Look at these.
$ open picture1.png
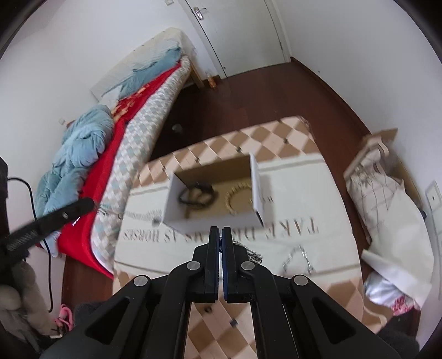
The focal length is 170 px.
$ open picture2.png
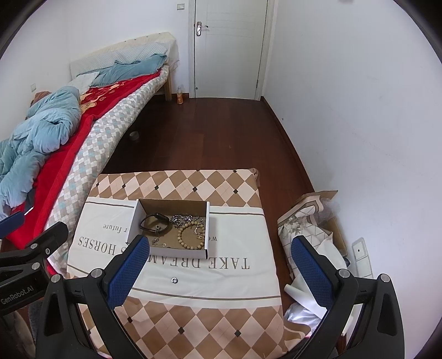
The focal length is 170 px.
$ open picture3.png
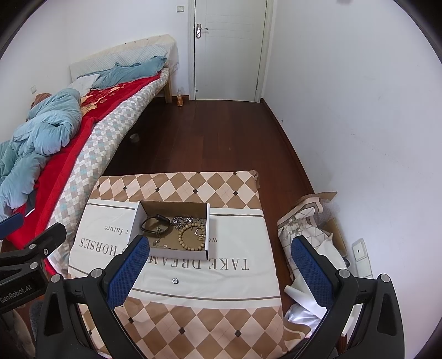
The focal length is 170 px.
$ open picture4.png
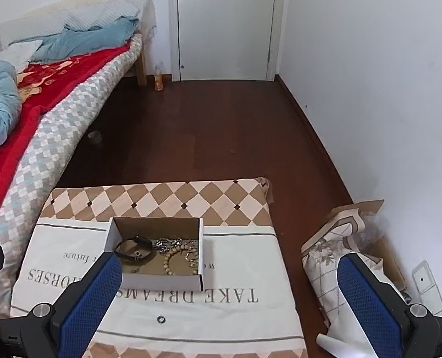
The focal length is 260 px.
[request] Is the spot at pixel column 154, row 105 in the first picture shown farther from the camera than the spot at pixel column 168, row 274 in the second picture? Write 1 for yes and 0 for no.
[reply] 1
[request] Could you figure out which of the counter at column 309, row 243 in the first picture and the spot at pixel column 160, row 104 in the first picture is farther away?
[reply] the spot at pixel column 160, row 104 in the first picture
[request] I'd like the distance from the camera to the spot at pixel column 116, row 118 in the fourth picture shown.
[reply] approximately 1.759 m
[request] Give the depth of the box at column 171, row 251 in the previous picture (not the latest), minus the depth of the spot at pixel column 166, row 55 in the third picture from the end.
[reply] -1.073 m
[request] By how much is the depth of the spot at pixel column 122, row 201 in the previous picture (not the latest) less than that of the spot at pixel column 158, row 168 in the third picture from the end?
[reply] 0.717 m
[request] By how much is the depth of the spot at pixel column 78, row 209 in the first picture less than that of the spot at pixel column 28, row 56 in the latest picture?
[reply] 1.385 m
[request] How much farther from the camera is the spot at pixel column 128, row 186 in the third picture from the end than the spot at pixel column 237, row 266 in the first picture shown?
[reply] 0.418 m
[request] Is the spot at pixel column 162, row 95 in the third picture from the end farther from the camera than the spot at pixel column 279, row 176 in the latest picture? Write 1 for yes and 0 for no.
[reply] 1
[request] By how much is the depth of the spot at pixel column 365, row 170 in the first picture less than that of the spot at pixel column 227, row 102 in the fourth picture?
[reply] 1.480 m
